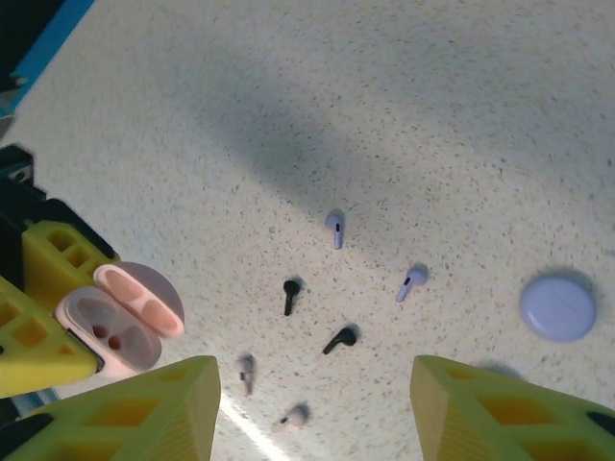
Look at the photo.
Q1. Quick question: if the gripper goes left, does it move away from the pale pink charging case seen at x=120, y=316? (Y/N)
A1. N.

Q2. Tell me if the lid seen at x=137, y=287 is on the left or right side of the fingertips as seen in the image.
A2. Left.

